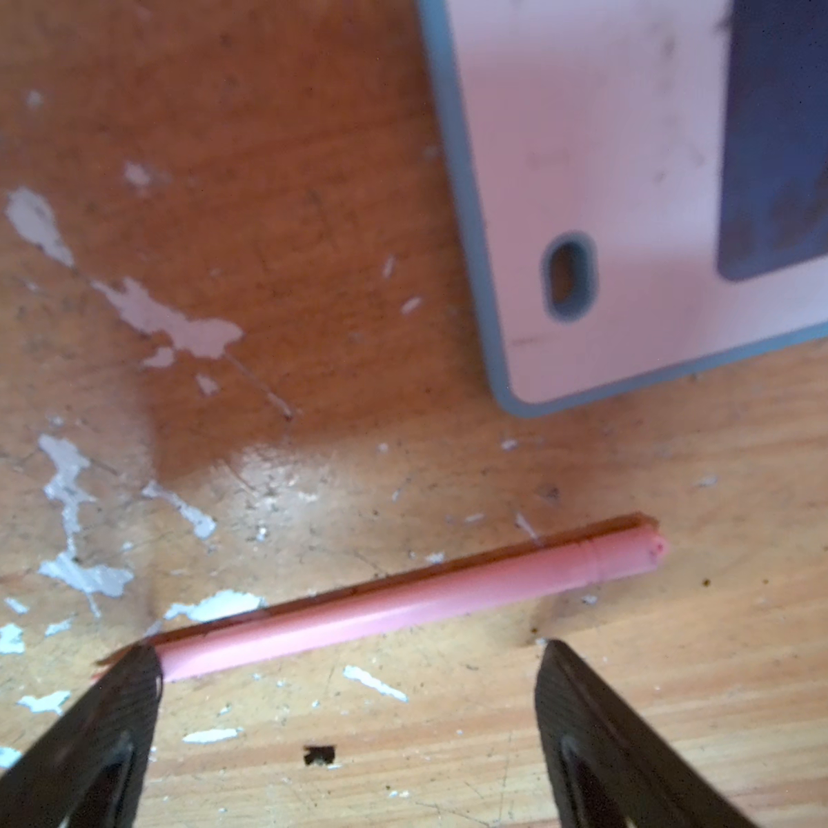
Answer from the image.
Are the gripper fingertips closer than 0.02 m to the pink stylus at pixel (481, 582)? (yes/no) no
